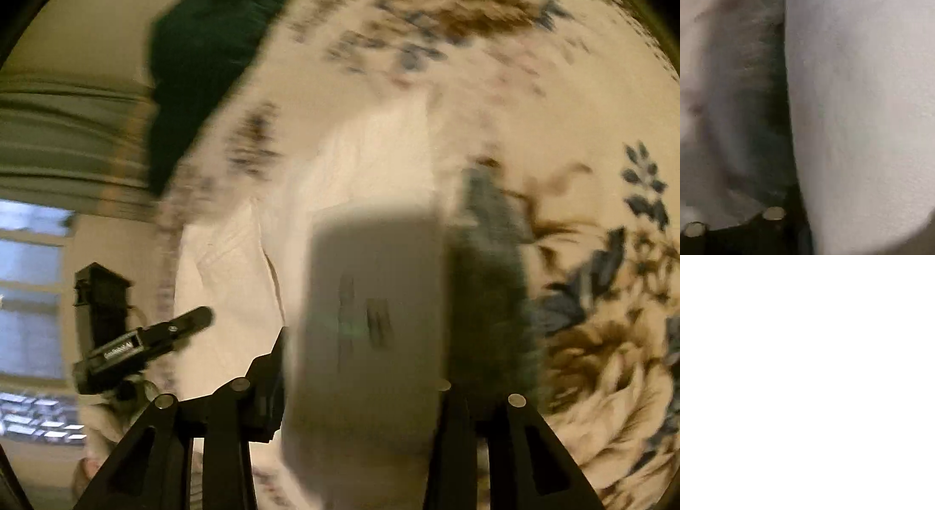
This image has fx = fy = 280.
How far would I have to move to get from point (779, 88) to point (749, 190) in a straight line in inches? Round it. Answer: 3
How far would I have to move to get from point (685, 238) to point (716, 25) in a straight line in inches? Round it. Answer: 5
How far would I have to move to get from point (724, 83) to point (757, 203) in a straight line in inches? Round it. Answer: 3
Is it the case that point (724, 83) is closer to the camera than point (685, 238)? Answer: No.
